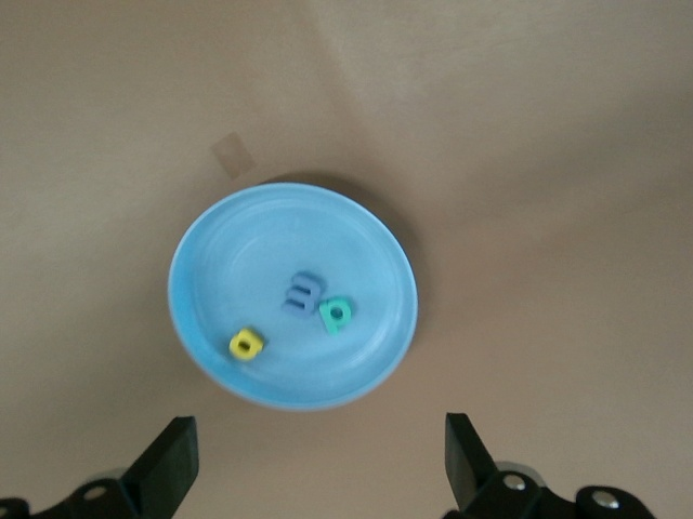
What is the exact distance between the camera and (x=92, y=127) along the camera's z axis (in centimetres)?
31.2

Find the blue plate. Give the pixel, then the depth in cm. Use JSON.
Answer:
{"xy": [271, 233], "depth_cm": 33.2}

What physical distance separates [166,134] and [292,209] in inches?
4.31

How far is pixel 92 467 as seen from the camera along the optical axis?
0.434 meters

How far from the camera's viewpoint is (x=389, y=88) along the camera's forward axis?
0.298m

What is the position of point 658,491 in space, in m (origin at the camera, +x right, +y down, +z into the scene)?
(0.312, 0.230, 0.421)

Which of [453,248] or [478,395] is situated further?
[478,395]

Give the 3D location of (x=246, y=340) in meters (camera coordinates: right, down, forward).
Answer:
(-0.089, 0.065, 0.361)

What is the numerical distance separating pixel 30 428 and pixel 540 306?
50.3cm

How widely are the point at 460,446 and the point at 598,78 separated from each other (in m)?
0.286

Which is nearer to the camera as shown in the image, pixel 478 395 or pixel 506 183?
pixel 506 183

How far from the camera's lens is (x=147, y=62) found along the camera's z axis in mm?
296

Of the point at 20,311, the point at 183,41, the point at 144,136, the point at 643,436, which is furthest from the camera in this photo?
the point at 643,436

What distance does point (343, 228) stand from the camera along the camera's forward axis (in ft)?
1.075

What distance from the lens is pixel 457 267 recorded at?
0.344 m

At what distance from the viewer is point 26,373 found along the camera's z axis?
0.394 meters

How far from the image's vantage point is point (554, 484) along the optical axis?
42.3cm

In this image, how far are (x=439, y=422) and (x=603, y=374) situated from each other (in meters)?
0.155
